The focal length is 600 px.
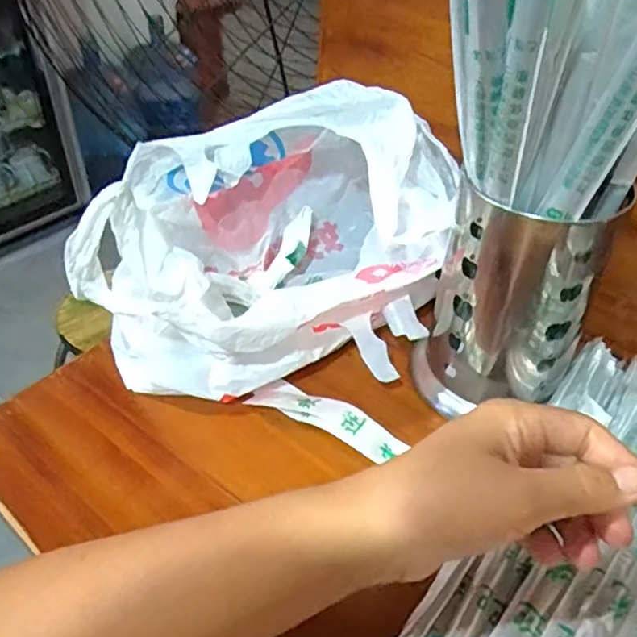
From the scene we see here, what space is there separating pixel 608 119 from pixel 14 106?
1.768 metres

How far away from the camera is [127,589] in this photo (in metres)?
0.264

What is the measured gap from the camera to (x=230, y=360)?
1.349ft

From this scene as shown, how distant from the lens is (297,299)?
0.371m

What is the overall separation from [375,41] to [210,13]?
2.043m

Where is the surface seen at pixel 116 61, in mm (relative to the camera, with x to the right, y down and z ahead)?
(-689, -876, 2020)

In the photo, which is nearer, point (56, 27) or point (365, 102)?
point (365, 102)

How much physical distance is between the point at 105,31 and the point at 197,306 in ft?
6.221

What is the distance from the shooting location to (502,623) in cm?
29.1

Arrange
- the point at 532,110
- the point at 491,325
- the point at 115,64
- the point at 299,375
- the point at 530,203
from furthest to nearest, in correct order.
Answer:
the point at 115,64
the point at 299,375
the point at 491,325
the point at 530,203
the point at 532,110

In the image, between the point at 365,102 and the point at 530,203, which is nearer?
the point at 530,203

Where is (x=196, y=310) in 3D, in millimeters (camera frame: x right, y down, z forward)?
(-72, -5, 349)

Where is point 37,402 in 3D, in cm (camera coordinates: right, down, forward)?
(-19.4, 5.8, 41.0)

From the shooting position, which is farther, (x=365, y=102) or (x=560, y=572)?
(x=365, y=102)

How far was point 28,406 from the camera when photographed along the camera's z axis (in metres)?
0.407

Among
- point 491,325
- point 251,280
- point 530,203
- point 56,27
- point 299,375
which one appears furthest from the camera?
point 56,27

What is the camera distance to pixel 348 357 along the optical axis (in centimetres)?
45.5

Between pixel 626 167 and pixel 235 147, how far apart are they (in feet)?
0.799

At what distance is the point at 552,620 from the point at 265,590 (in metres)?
0.141

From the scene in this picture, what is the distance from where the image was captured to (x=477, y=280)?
0.374 meters

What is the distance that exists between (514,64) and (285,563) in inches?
9.44

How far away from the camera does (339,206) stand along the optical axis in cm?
52.7

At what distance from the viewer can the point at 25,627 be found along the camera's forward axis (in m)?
0.261
